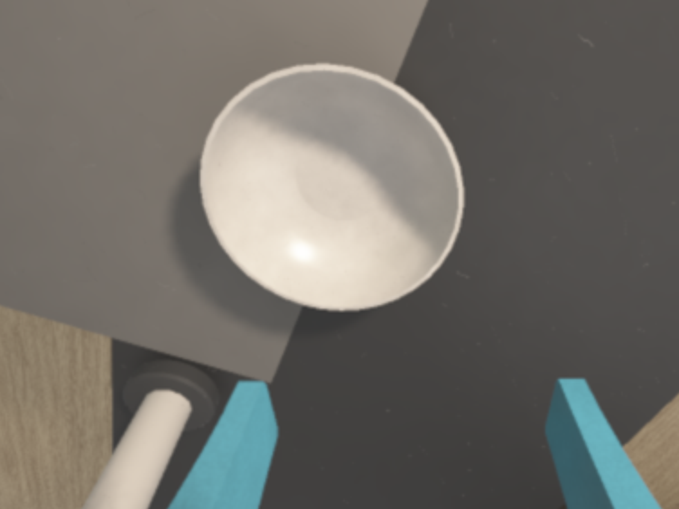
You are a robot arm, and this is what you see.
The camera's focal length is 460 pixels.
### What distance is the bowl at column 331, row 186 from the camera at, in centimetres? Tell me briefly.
35.1 centimeters from the camera.

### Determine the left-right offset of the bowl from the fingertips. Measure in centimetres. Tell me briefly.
For the bowl: 5.8 centimeters to the left.

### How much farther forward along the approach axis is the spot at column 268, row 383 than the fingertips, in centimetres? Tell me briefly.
27.5 centimeters.

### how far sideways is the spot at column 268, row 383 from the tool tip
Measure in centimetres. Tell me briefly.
Something like 14.6 centimeters to the left.

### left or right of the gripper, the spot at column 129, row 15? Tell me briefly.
Hmm, left.

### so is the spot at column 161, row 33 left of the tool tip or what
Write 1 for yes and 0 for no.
1

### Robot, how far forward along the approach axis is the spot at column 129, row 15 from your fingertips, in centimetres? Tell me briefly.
Something like 26.4 centimeters.

